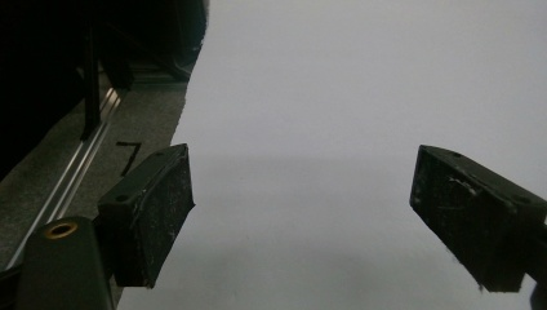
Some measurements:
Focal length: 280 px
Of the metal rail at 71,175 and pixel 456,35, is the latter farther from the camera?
No.
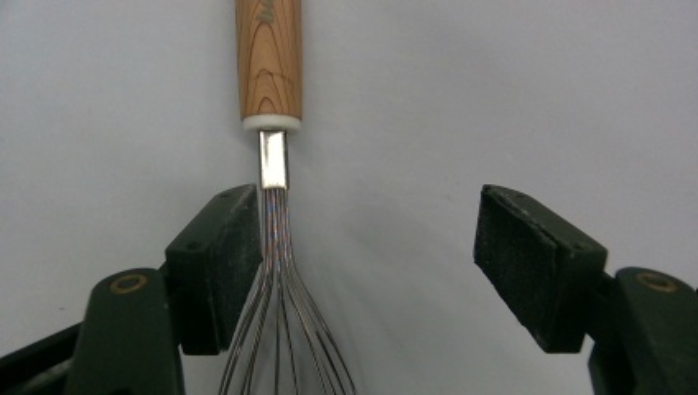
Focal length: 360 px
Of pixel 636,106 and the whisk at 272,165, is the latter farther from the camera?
No.
